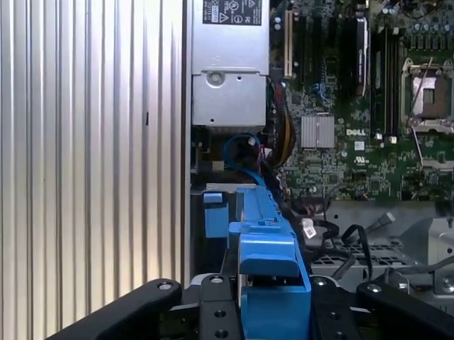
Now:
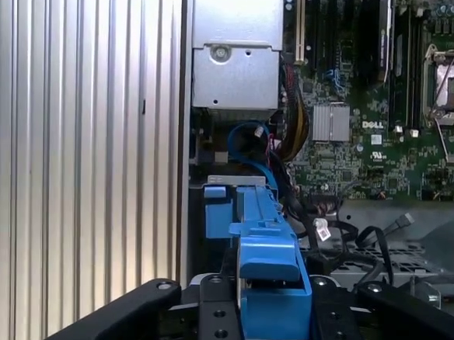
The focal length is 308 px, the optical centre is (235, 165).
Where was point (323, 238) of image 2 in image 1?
[309, 236]
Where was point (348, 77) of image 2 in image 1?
[333, 89]
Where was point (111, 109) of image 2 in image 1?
[117, 122]
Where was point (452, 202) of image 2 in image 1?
[430, 202]
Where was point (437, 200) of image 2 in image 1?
[415, 200]
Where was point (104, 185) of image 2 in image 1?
[112, 190]
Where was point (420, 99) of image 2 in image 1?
[398, 108]
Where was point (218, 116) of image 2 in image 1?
[215, 130]
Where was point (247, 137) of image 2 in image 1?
[241, 147]
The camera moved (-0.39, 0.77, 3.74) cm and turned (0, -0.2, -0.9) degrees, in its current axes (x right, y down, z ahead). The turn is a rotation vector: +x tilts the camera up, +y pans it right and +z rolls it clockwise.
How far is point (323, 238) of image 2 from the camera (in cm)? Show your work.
Match in image 1: (309, 236)
Lens distortion: small
Corrected for the turn = (309, 236) rotated by (0, 0.2, 0.9) degrees = (309, 237)
Disparity in x = 309 - 323 = -14 px
Pixels from centre = 309 - 235 = 74 px
Depth = (focal length · move right - pixels from centre · move ahead) / disparity = (308 · (-0.39) - 74 · 3.74) / (-14) = (-120.12 - 276.76) / (-14) = -396.88 / (-14) = 28.3 cm
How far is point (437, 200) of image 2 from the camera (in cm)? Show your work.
Match in image 1: (415, 200)
Lens distortion: small
Corrected for the turn = (415, 200) rotated by (0, 0.2, 0.9) degrees = (416, 203)
Disparity in x = 416 - 437 = -21 px
Pixels from centre = 416 - 235 = 181 px
Depth = (focal length · move right - pixels from centre · move ahead) / disparity = (308 · (-0.39) - 181 · 3.74) / (-21) = (-120.12 - 676.94) / (-21) = -797.06 / (-21) = 38.0 cm
